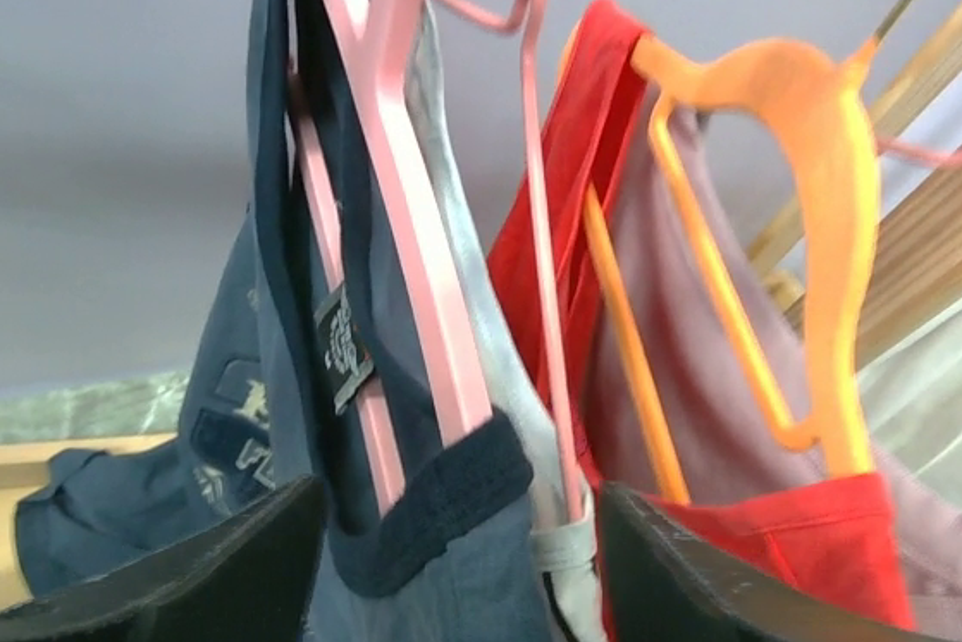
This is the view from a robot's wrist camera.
fingertips to the red garment near x=820, y=536 along approach axis - 0.7 centimetres
L/R of the red garment near x=820, y=536 w.r.t. gripper - Right
claw tip to the fabric near x=429, y=627 distance - 2.9 centimetres
